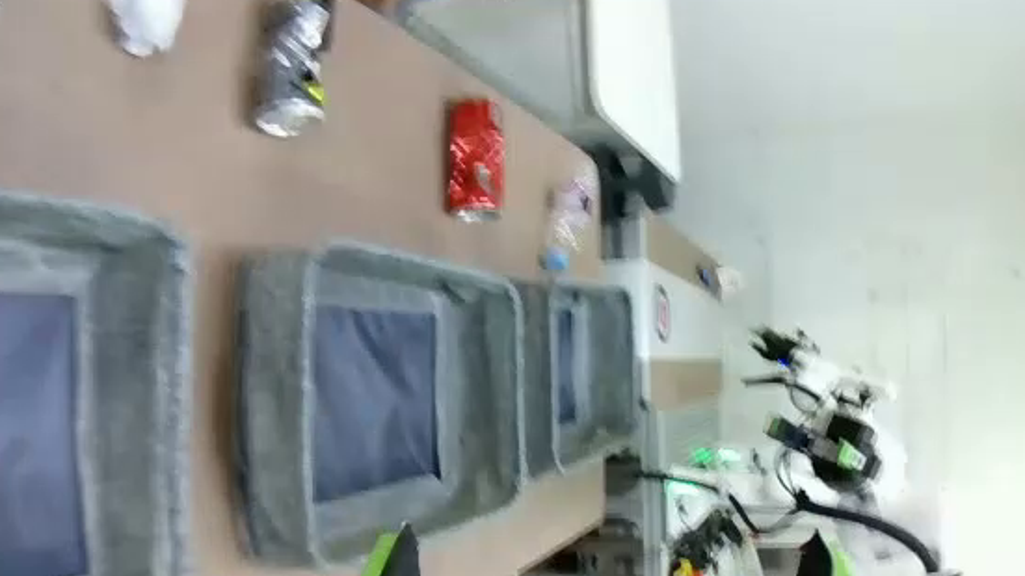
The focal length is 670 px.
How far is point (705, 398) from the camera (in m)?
2.593
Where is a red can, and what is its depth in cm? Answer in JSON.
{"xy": [477, 130], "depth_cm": 66.0}
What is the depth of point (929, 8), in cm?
216.1
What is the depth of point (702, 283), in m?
2.613
